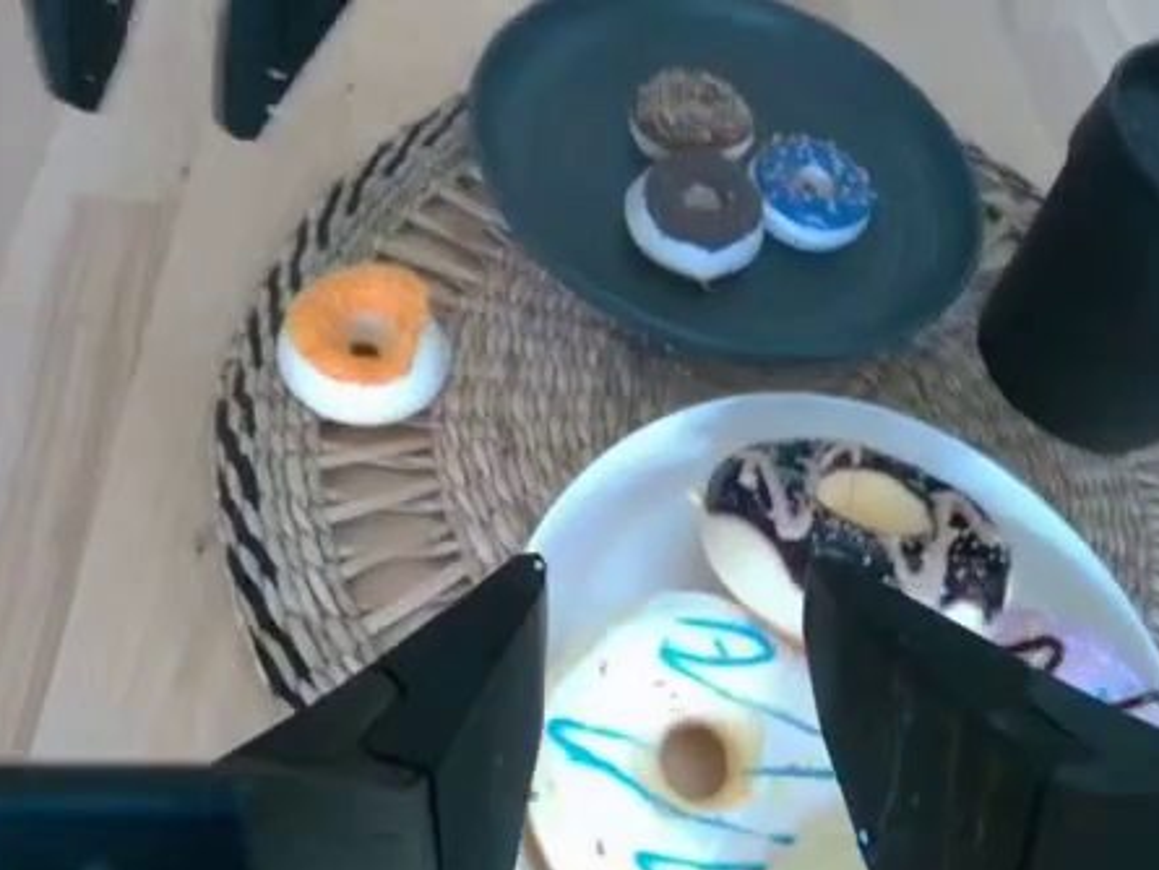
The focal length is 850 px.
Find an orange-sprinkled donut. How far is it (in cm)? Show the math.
Pixel: (360, 342)
Endpoints: (283, 369), (436, 326)
Size in the image = sqrt((436 - 283)**2 + (369 - 326)**2) = 159 px
True size ~ 4.5 cm
Distance from the camera = focal length * true size / size in the image = 850 * 4.5 / 159 = 24.1 cm
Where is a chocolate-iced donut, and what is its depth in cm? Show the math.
Pixel: (691, 115)
Endpoints: (631, 113), (751, 113)
Size in the image = 751 - 631 = 120 px
True size ~ 4.7 cm
Distance from the camera = focal length * true size / size in the image = 850 * 4.7 / 120 = 33.3 cm
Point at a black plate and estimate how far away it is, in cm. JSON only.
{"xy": [819, 308], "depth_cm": 30.5}
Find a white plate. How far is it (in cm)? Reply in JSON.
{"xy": [615, 537], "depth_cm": 24.5}
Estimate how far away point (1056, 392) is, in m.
0.298
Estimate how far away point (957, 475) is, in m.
0.266
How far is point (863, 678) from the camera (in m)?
0.091
